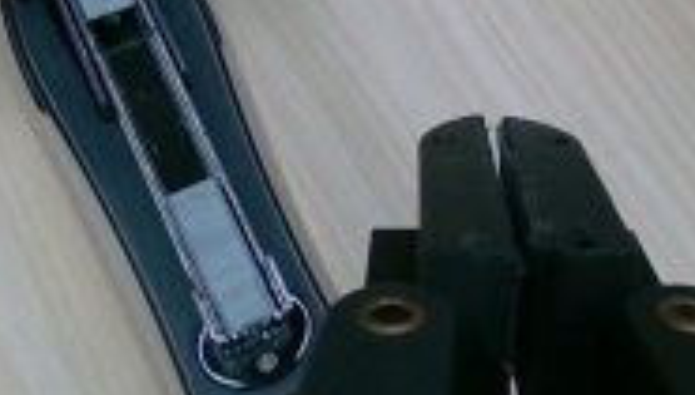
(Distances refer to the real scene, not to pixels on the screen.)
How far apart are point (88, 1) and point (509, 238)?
154 mm

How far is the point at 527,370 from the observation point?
0.272ft

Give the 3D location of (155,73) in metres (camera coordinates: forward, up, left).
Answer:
(0.197, 0.030, 0.045)

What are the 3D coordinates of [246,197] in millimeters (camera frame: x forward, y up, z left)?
(214, 0, 26)

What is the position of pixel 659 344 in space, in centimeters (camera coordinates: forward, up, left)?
(6.7, -1.2, -2.6)

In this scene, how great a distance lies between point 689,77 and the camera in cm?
25.6

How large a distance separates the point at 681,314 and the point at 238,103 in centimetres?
16.8

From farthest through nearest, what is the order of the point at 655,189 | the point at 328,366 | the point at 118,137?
the point at 655,189
the point at 118,137
the point at 328,366

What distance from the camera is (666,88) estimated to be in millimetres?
254

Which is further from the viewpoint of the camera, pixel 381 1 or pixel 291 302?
pixel 381 1

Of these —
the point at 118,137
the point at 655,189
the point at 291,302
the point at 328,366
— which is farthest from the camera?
the point at 655,189

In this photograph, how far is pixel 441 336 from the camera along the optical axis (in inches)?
2.75

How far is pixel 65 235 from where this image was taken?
0.742ft

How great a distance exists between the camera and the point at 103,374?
216 mm

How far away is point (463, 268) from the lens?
0.257 feet

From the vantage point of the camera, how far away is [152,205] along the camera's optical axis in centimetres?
21.4

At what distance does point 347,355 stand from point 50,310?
0.170 metres

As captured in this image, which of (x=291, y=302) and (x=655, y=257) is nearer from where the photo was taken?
(x=291, y=302)

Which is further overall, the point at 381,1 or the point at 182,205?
the point at 381,1

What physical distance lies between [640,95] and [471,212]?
189 millimetres

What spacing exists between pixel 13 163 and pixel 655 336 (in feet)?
0.661

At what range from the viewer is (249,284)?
7.17 inches

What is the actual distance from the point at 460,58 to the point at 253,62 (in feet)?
0.208
